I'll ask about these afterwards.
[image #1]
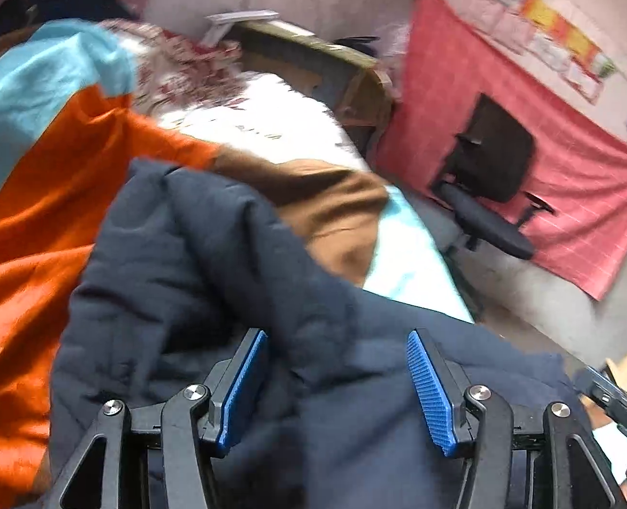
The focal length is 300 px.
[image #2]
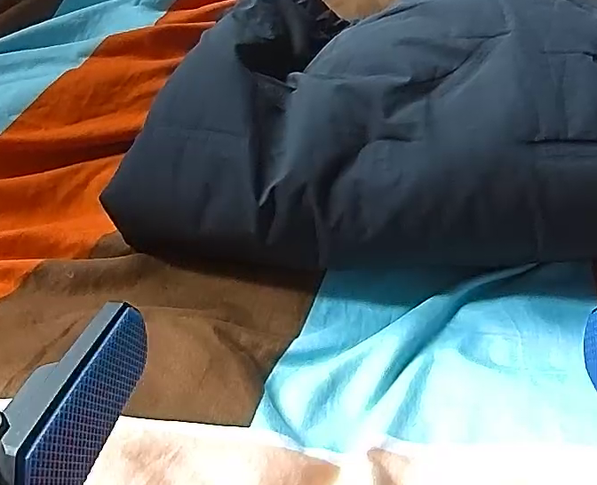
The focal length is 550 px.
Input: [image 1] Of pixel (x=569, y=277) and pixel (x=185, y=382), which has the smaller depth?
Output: pixel (x=185, y=382)
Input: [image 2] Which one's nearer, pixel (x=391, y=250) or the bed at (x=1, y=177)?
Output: pixel (x=391, y=250)
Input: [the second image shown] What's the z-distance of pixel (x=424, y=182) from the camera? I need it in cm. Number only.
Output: 28.9
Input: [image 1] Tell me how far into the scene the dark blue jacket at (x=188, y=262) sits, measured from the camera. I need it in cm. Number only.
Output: 12.6
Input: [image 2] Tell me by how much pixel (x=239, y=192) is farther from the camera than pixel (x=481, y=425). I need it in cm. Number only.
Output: 4.9
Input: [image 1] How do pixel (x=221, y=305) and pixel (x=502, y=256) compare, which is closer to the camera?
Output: pixel (x=221, y=305)
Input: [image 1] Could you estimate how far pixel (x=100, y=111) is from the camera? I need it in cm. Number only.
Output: 16.2
